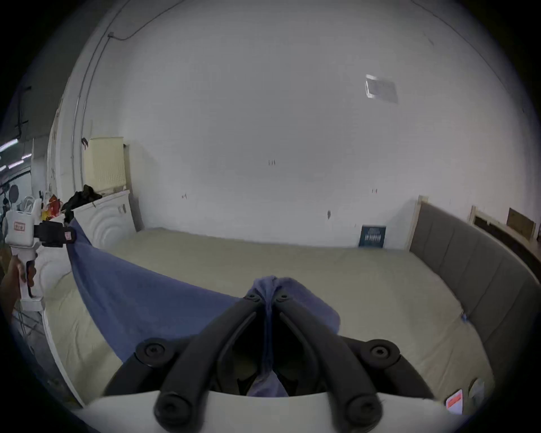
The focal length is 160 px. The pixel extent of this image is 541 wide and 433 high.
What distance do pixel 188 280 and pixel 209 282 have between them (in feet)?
0.32

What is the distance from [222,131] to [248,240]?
0.70 meters

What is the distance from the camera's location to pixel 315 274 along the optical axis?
650 millimetres

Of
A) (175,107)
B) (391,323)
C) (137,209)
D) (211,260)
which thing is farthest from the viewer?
(137,209)

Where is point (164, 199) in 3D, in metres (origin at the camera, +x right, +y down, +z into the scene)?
(-0.825, -0.138, 1.067)

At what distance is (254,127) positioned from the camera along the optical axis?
80.9cm

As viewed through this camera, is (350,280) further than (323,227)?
No

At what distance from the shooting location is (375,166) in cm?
75.2

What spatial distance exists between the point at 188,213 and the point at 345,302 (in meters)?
1.09

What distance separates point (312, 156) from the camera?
0.81 meters

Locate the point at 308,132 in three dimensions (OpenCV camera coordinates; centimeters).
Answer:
(20.4, -45.6, 76.9)

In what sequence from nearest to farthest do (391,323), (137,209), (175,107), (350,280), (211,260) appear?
1. (391,323)
2. (350,280)
3. (211,260)
4. (175,107)
5. (137,209)

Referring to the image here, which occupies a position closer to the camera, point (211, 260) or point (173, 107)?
point (211, 260)

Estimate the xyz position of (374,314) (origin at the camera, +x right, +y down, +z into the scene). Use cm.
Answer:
(34.9, 32.8, 39.5)

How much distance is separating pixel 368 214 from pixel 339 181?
27.8cm

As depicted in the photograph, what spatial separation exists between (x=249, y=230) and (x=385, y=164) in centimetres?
93.0

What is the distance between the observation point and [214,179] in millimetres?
948

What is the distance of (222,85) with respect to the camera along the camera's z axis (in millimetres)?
742

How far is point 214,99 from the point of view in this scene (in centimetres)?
77.9

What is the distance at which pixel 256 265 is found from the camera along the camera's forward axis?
0.73 meters

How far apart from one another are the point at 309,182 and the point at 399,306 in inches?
28.89

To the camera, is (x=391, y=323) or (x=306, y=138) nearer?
(x=391, y=323)

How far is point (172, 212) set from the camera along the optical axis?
108.9 centimetres
